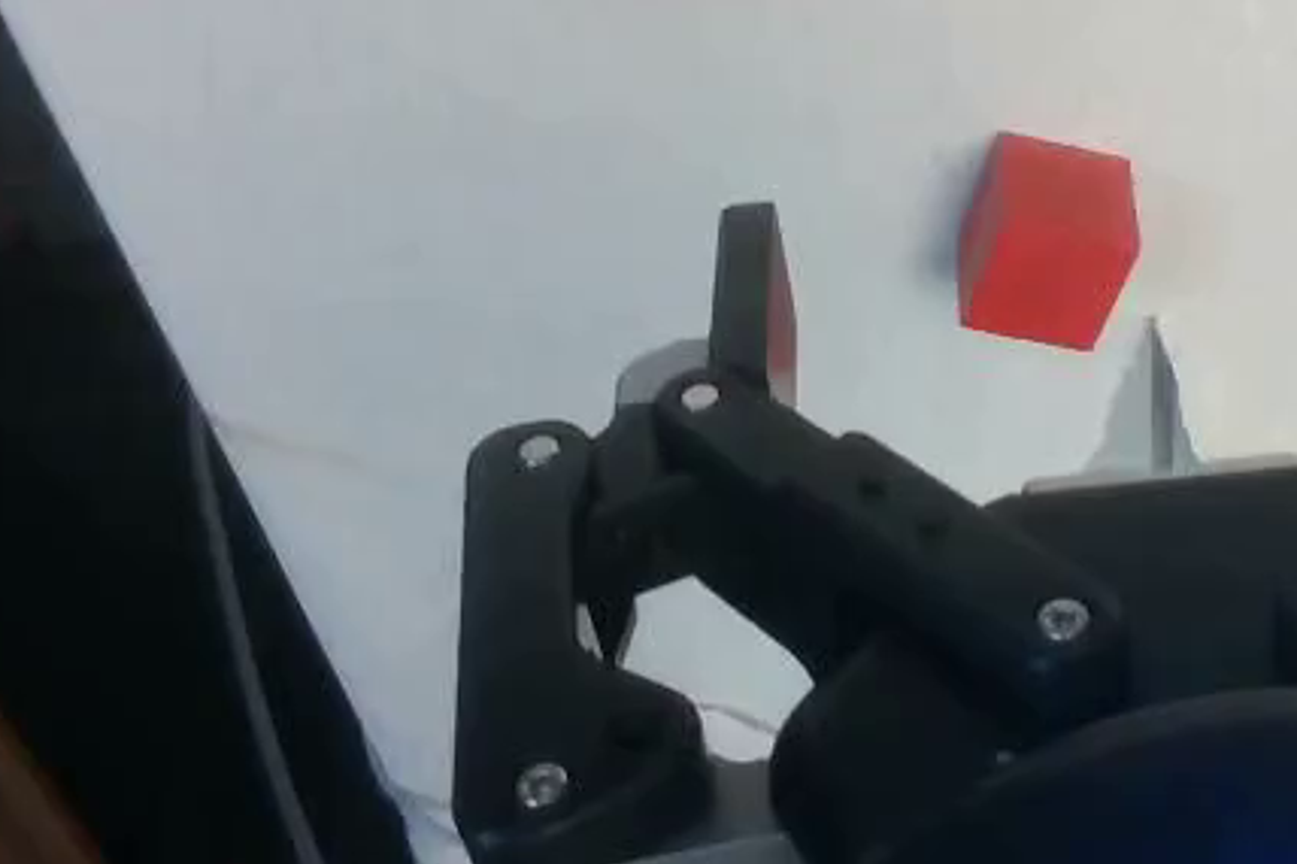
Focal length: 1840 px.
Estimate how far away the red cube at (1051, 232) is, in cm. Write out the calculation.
Physical size ≈ 6.8 cm
Edge pixels: (1028, 337), (1071, 145)
Apparent size = sqrt((1071 - 1028)^2 + (337 - 145)^2) = 197 px
Distance = focal length * physical size / apparent size = 1840 * 6.8 / 197 = 63.5 cm
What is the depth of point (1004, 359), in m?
0.711
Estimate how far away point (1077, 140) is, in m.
0.638
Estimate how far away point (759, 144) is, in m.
0.641
